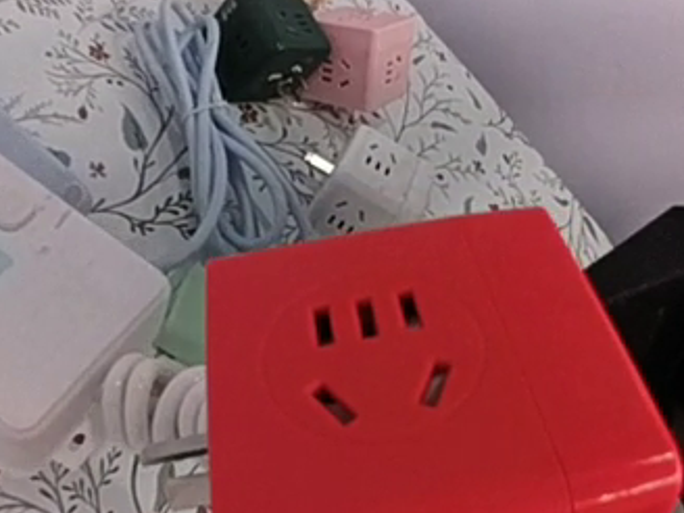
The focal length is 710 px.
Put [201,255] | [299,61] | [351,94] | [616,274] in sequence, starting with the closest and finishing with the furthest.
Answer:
1. [616,274]
2. [201,255]
3. [299,61]
4. [351,94]

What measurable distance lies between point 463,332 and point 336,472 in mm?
28

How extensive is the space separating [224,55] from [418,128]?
7.68 inches

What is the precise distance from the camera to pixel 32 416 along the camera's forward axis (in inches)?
7.18

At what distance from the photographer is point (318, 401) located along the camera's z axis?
0.312ft

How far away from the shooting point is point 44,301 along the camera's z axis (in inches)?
8.12

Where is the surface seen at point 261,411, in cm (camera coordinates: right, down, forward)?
(-1.1, 2.0, 9.3)

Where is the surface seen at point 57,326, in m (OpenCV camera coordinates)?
(-0.086, 0.019, 0.203)

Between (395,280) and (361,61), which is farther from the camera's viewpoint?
(361,61)

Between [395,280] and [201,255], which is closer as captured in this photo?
[395,280]

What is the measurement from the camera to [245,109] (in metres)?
0.458

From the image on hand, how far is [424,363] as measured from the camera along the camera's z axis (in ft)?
0.313

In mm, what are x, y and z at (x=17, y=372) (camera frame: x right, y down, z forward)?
(-94, 31, 188)

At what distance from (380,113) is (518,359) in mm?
473

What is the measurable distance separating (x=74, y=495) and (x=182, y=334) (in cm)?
9.0

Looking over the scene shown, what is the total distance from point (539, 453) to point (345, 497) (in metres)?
0.025

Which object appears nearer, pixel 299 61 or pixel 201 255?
pixel 201 255

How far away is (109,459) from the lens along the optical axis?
29.2cm

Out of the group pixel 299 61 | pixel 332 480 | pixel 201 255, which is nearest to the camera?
pixel 332 480

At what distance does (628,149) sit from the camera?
70.9 cm

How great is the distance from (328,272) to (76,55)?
0.342 metres

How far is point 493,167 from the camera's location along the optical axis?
0.619 meters

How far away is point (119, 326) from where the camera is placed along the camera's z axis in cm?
21.2
